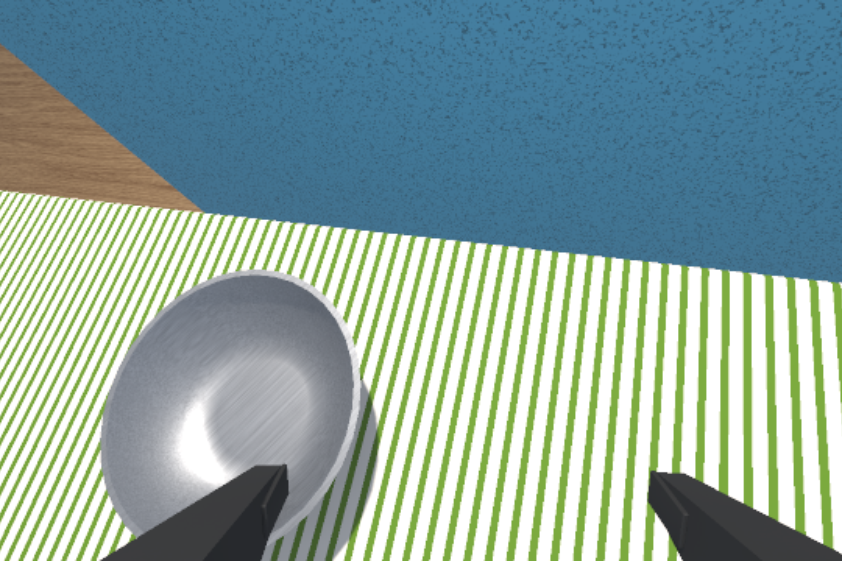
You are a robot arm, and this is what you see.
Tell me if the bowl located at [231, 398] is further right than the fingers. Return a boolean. false
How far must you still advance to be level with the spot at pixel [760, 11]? around 27.2 cm
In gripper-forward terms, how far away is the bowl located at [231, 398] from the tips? around 9.4 cm
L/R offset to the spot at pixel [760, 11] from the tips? 23.1 cm right
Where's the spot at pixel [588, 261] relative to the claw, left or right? right
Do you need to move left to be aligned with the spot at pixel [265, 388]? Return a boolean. true
